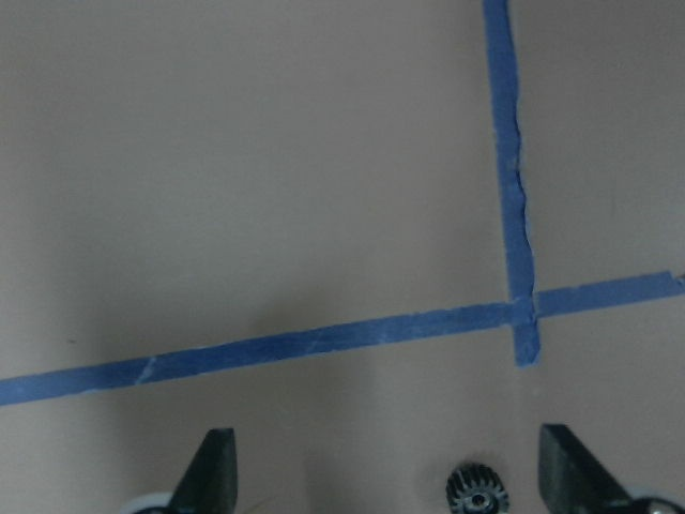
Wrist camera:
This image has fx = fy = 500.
<question>Please say distance from gripper finger tip until the small black bearing gear at <476, 492>. I need it in cm.</question>
<answer>The gap is 5.2 cm.</answer>
